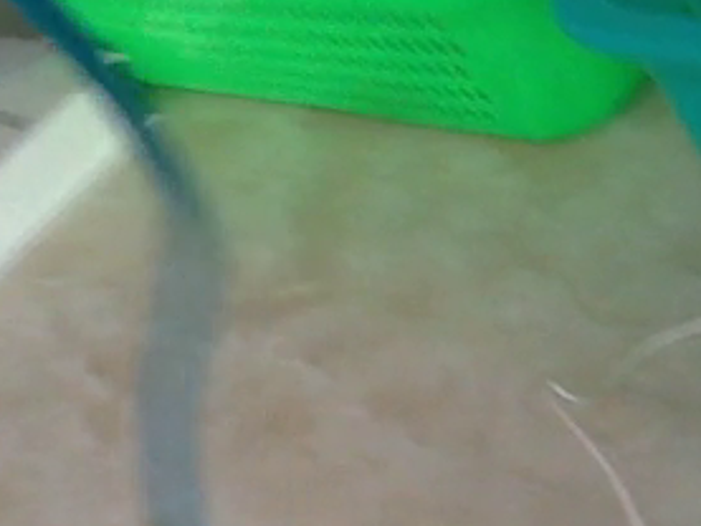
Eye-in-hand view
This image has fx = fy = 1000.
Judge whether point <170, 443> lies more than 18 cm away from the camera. Yes
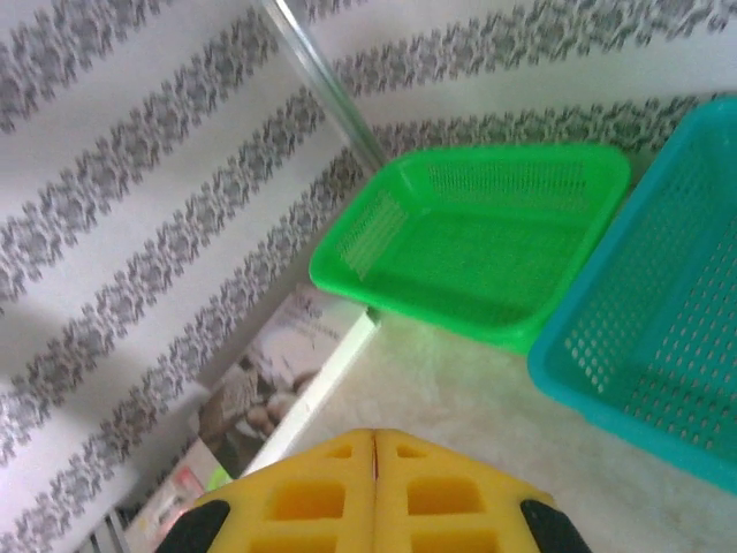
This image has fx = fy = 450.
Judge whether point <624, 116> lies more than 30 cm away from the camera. Yes
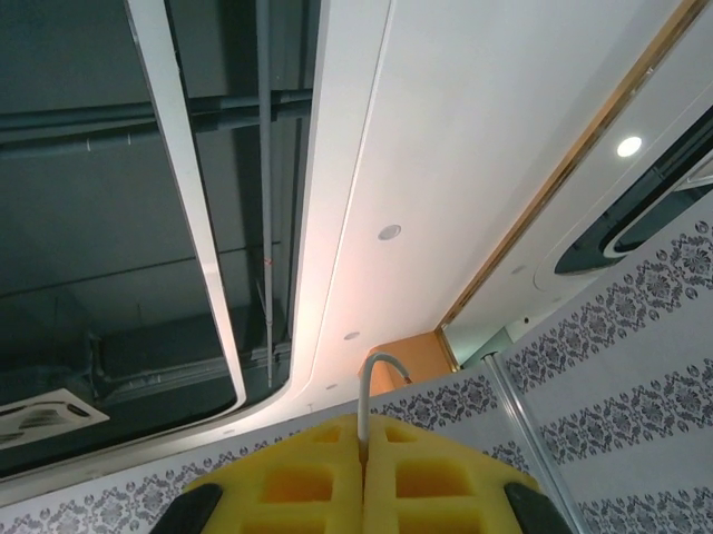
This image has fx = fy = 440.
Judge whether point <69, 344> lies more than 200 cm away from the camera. Yes
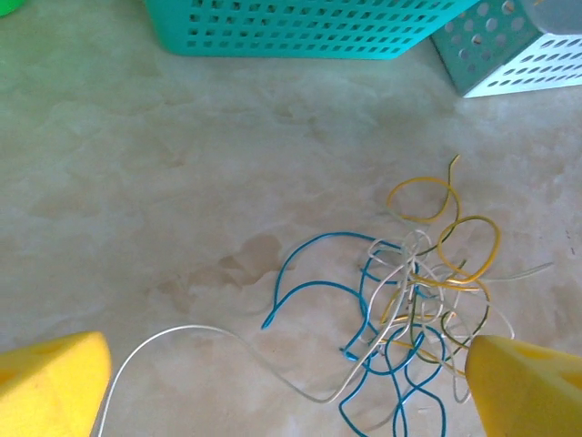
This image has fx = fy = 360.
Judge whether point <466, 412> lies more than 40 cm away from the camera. No
